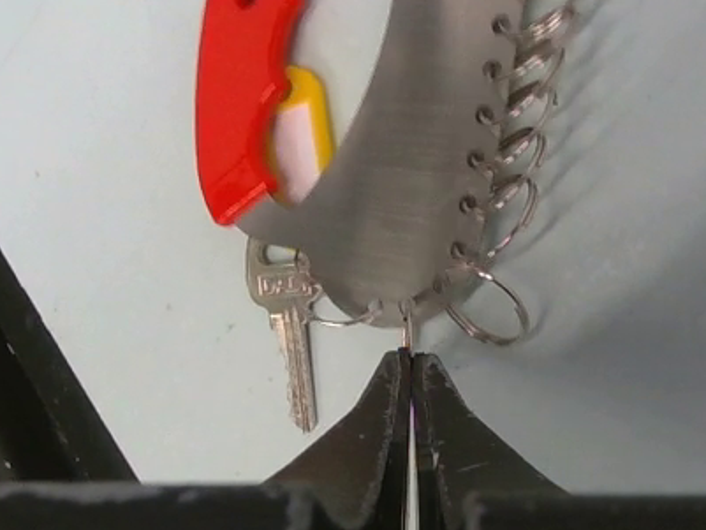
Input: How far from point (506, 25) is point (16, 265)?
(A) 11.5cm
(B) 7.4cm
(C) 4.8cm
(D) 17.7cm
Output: D
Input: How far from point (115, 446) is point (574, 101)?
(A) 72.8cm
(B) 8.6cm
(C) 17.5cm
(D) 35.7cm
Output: C
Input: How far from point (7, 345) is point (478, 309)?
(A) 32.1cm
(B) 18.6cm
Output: B
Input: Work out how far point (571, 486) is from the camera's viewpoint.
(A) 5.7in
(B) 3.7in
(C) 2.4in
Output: A
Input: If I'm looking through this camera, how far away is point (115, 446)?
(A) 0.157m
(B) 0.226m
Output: B
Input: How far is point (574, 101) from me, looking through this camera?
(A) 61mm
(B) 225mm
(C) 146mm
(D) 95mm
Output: C
